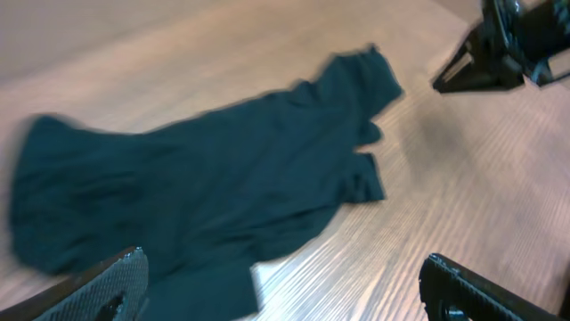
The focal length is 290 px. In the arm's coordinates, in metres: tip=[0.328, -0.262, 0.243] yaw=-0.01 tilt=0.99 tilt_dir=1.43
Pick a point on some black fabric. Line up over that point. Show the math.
Black fabric: at (215, 190)
Going straight down, the gripper lands at: (241, 307)
Gap right in the picture ≈ -0.042 m
Gap up in the picture ≈ 0.129 m
Picture right, in the arm's axes = (cos(yaw), sin(yaw)) = (cos(-0.01), sin(-0.01)) = (1.000, -0.010)
Picture up, in the arm's axes = (-sin(yaw), cos(yaw)) = (0.010, 1.000)
Move = gap right · picture right + gap up · picture up = -0.042 · (1.000, -0.010) + 0.129 · (0.010, 1.000) = (-0.041, 0.129) m
Target = tip + move = (0.328, -0.262) + (-0.041, 0.129) = (0.287, -0.133) m
Length of the move = √((-0.041)² + 0.129²) = 0.135 m
Lined up to begin with (within 0.02 m)? 0.135 ≥ 0.02, so no
